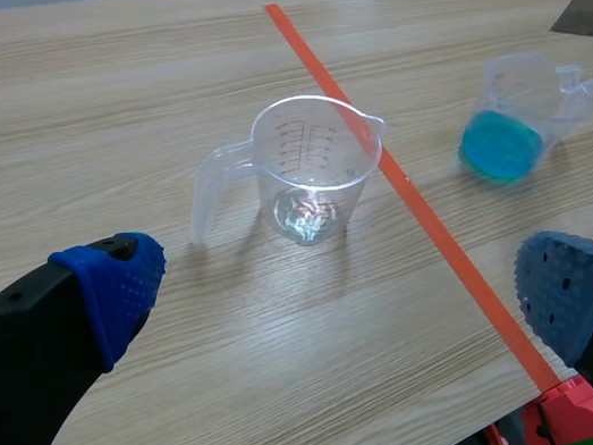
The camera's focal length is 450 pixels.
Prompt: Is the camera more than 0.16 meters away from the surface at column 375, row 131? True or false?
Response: True

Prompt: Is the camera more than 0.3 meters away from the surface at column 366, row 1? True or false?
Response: True

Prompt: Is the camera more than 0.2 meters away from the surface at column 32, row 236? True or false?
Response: True

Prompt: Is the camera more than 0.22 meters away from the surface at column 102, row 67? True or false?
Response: True

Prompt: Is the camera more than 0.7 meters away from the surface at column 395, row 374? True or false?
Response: False

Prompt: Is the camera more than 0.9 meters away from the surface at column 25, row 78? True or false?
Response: False

